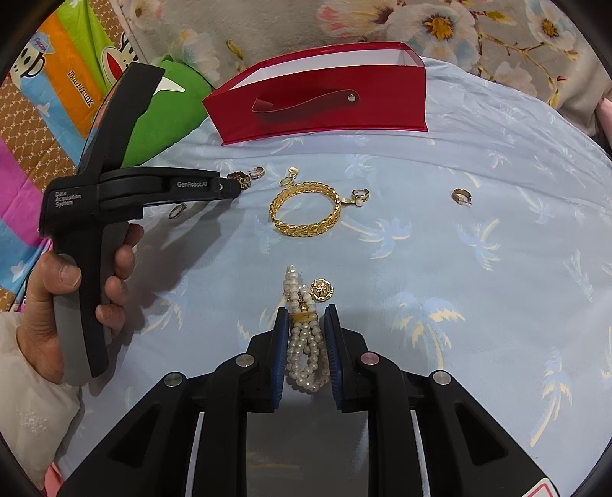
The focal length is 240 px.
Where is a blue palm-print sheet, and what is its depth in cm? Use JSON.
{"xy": [459, 267], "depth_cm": 12.9}
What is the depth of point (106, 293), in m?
0.112
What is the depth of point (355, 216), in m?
0.176
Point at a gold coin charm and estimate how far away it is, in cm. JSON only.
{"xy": [322, 290], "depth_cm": 14.0}
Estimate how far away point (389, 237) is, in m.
0.156
